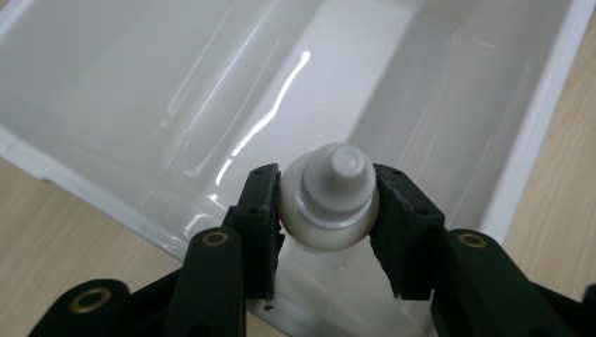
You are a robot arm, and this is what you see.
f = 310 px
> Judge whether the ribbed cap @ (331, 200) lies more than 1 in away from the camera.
yep
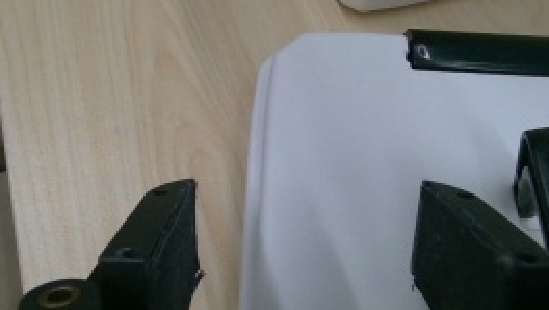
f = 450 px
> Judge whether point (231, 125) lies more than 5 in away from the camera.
yep
